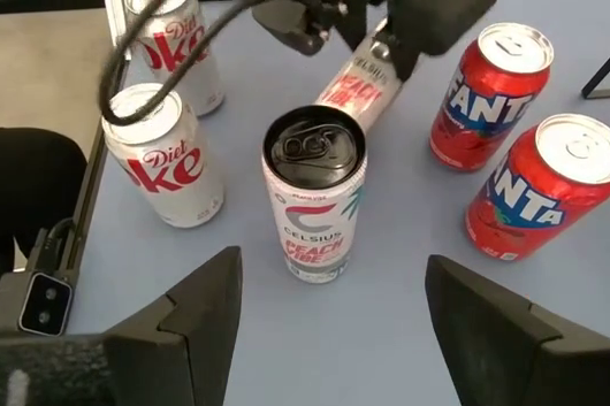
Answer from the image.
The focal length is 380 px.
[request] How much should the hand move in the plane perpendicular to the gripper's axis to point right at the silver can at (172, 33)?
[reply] left by 4.9 inches, up by 3.3 inches
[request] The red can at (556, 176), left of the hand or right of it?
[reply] right
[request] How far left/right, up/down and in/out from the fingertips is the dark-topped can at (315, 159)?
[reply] left by 0.2 inches, up by 0.5 inches, forward by 3.7 inches
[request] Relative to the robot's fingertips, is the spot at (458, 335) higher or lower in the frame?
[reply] lower
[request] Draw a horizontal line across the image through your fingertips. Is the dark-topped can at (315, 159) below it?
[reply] no
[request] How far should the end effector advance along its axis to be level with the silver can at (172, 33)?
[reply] 10.0 inches
